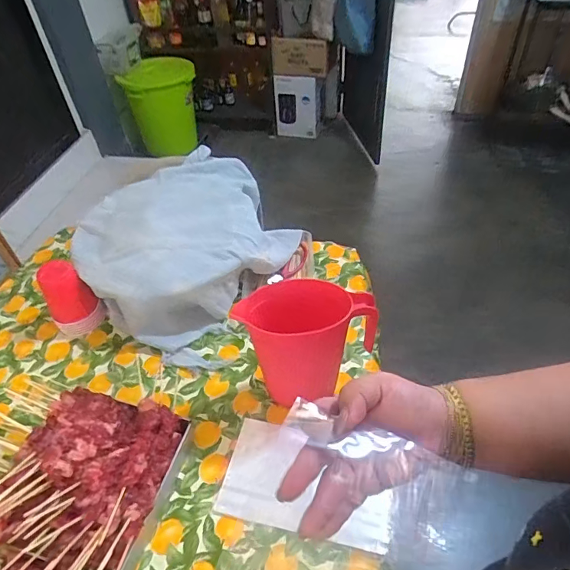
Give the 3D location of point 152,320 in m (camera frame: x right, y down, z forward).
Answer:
(-0.257, 0.069, 0.843)

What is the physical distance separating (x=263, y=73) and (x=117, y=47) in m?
0.87

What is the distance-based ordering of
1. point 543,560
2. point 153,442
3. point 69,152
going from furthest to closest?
point 69,152, point 153,442, point 543,560

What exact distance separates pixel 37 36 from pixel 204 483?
205.5 cm

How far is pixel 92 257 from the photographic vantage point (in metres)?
0.84

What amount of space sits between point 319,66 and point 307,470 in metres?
2.56

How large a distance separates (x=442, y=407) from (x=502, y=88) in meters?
2.54

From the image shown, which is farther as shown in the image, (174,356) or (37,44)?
(37,44)

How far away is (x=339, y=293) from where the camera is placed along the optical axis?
639 mm

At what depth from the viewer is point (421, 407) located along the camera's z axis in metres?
0.35

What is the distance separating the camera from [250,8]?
2.39 m

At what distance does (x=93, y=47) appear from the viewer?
212.8 centimetres

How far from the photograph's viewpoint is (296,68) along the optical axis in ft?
8.25

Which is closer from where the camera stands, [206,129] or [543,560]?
[543,560]

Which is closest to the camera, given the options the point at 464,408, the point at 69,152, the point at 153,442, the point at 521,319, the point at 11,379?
the point at 464,408

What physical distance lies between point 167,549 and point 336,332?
39.3 centimetres

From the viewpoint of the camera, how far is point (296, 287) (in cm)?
65.4

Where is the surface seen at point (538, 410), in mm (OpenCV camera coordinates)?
(205, 102, 352)

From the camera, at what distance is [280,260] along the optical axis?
931 mm

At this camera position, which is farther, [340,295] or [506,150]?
[506,150]

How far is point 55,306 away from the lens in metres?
0.85

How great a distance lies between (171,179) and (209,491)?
66.3 centimetres

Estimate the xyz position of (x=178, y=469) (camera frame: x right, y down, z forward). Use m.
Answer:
(-0.172, 0.296, 0.696)
